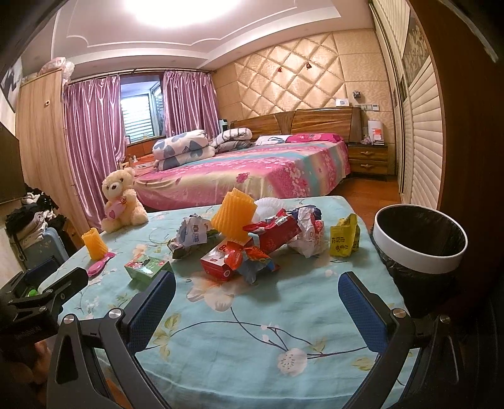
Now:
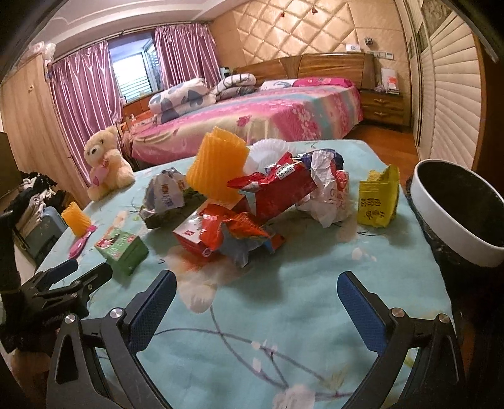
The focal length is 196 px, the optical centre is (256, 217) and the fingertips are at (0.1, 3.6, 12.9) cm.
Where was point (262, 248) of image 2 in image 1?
[266, 269]
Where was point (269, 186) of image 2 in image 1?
[270, 230]
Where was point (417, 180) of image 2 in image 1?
[376, 221]
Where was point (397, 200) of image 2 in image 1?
[357, 237]
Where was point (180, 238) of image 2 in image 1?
[205, 264]
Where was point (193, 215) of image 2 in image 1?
[215, 249]
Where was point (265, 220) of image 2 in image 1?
[267, 253]
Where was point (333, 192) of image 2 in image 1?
[311, 234]
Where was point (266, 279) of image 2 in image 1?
[268, 289]
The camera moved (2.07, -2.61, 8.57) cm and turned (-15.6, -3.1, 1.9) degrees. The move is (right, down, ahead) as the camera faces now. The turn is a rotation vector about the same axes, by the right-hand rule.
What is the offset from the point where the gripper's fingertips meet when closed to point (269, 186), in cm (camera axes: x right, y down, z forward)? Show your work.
Match in image 1: (270, 230)
Lens distortion: too large to triangulate
Depth by eye ≈ 15.7 cm
Right of the camera = (x − centre x) × depth ÷ focal length = (269 − 256) × 15.7 ÷ 196 = 1.0 cm
Down from the camera = (y − centre y) × depth ÷ focal length = (186 − 217) × 15.7 ÷ 196 = -2.5 cm
From the fingertips = (right, down, depth) − fingertips = (1.0, -2.5, 15.7) − (0.1, 3.6, 12.9) = (0.9, -6.1, 2.8) cm
If I closed now, would that point be between the fingertips? no
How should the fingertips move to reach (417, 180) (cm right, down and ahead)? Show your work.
Match in image 1: (376, 221)
Lens distortion: too large to triangulate
Depth by eye ≈ 15.2 cm
Right of the camera ≈ 17.3 cm
Down from the camera ≈ -4.0 cm
From the fingertips = (right, down, depth) − fingertips = (17.3, -4.0, 15.2) − (0.1, 3.6, 12.9) = (17.2, -7.6, 2.3) cm
If I closed now, would that point be between the fingertips? no
